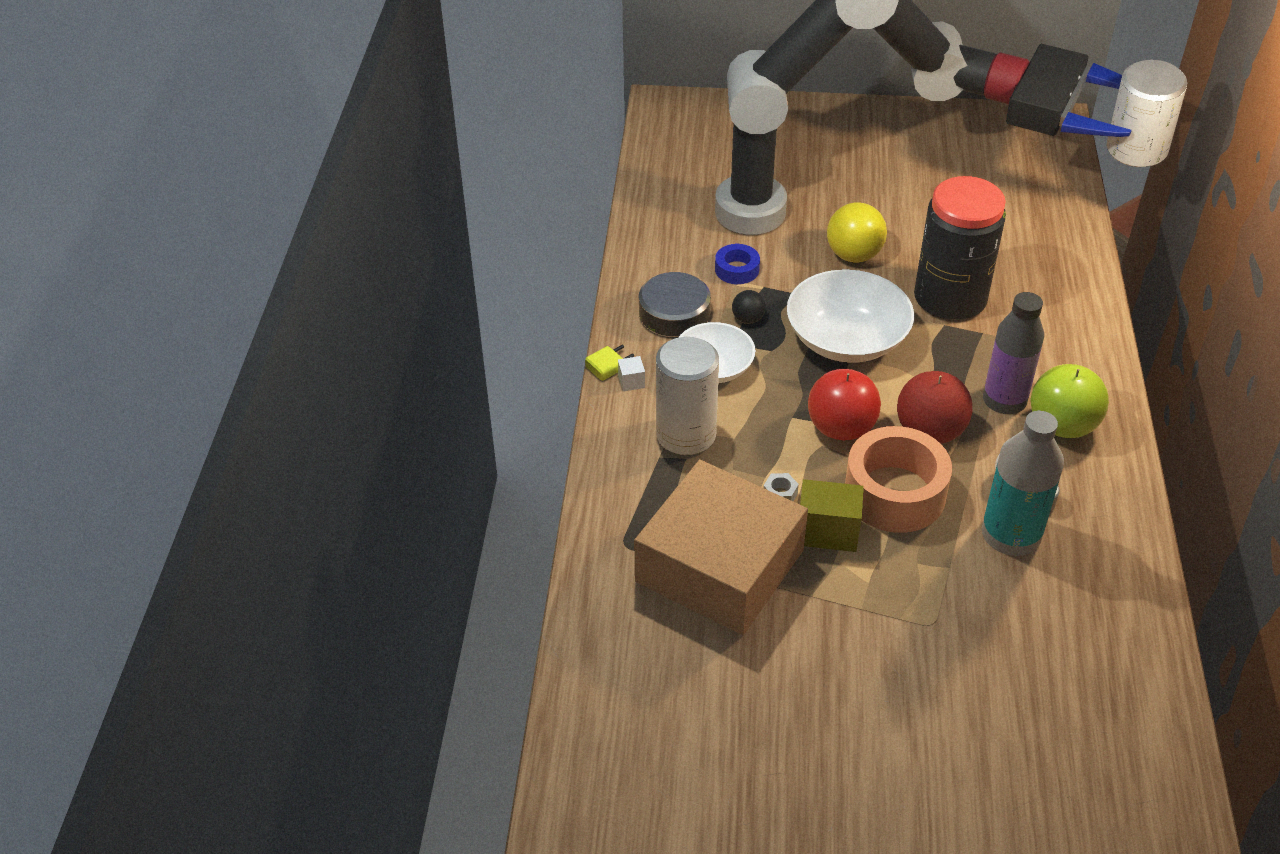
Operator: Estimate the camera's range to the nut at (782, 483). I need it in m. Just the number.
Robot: 1.57
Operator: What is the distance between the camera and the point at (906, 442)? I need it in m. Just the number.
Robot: 1.57
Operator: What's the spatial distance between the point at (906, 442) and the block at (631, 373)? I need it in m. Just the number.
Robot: 0.32
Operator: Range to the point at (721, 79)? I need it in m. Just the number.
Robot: 2.09
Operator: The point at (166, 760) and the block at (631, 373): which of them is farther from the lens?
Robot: block at (631, 373)
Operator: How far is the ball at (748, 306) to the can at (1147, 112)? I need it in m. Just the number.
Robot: 0.52
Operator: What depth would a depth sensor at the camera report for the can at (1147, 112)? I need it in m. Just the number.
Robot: 1.73
